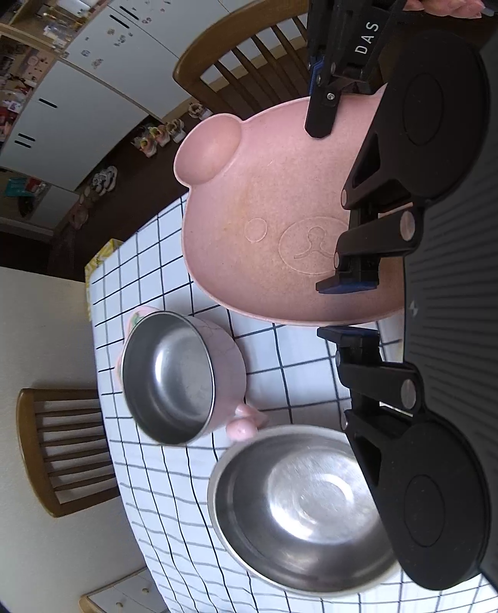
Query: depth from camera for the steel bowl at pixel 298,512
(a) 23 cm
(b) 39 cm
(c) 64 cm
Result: (a)
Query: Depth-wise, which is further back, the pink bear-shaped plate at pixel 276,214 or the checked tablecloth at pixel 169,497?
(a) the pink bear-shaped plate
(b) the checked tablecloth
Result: (b)
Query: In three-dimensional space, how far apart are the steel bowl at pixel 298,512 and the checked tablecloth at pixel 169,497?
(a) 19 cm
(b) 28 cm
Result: (a)
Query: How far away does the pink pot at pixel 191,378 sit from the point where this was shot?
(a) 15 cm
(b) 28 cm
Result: (b)
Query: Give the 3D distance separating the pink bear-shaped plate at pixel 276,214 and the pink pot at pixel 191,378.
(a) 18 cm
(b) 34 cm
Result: (a)
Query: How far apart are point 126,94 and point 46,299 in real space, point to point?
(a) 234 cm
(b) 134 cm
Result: (b)
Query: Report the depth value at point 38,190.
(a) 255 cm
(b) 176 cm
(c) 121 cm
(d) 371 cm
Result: (b)
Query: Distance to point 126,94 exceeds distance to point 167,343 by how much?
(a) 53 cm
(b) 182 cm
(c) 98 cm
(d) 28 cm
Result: (c)
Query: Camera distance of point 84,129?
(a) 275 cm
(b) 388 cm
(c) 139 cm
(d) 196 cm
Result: (c)
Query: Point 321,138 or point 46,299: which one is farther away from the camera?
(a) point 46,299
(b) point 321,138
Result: (a)
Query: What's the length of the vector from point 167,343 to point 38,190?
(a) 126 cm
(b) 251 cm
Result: (b)
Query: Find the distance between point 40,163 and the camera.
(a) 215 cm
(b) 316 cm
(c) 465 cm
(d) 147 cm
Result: (d)
